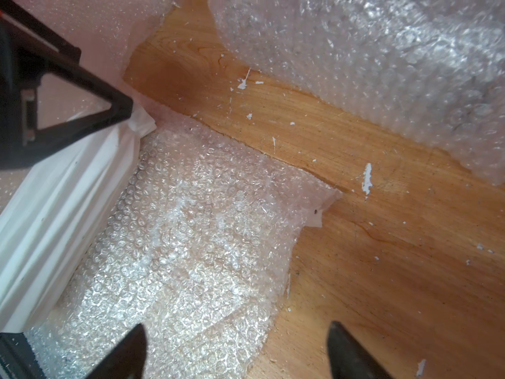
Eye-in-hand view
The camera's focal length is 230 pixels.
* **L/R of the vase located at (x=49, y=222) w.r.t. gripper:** left
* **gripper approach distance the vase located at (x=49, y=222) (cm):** 13.5
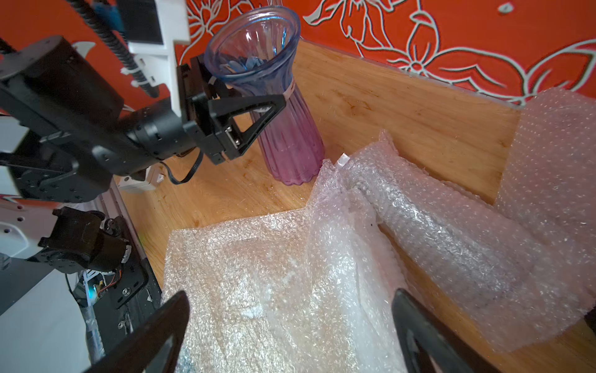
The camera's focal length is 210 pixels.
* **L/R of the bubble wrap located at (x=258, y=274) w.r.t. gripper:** left
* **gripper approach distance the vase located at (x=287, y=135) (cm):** 24.3
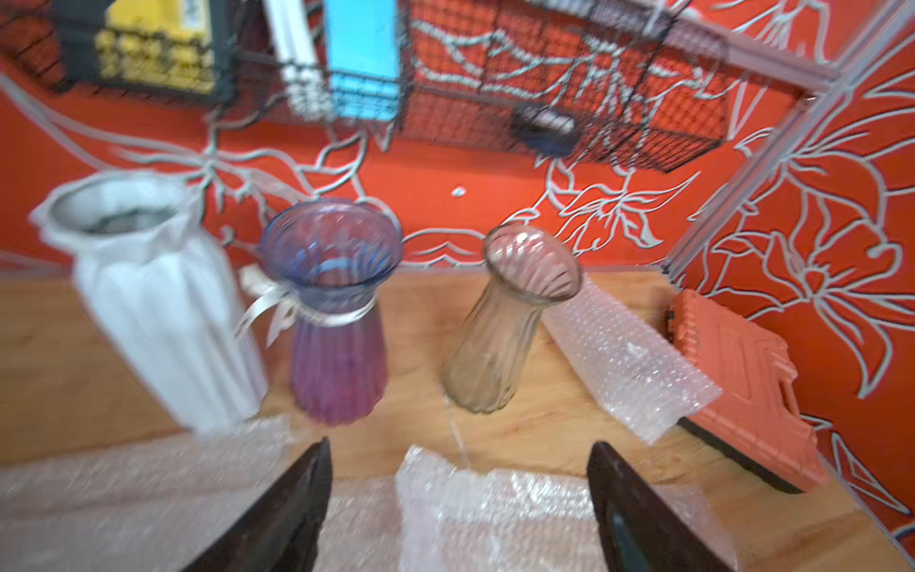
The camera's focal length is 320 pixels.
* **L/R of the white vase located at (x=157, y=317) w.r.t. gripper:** left
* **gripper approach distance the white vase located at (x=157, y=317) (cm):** 11.7
